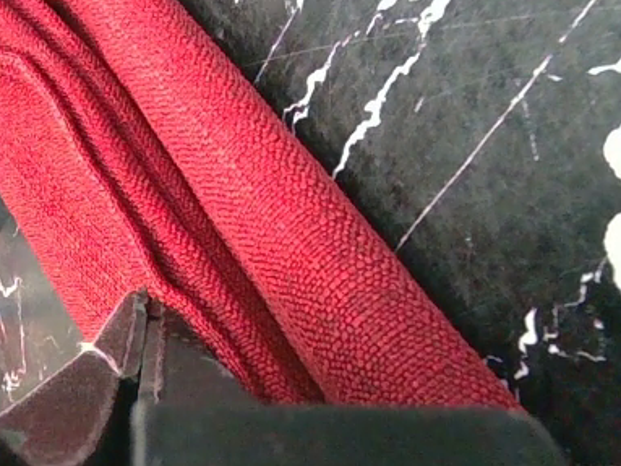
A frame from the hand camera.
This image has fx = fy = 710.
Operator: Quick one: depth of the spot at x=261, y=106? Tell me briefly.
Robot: Depth: 0.119 meters.
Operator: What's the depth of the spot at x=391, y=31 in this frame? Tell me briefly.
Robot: It's about 0.101 meters away.
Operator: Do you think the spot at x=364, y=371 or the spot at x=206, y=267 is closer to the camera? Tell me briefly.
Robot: The spot at x=364, y=371.
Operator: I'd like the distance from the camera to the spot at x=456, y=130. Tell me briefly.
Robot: 0.096 meters, roughly.
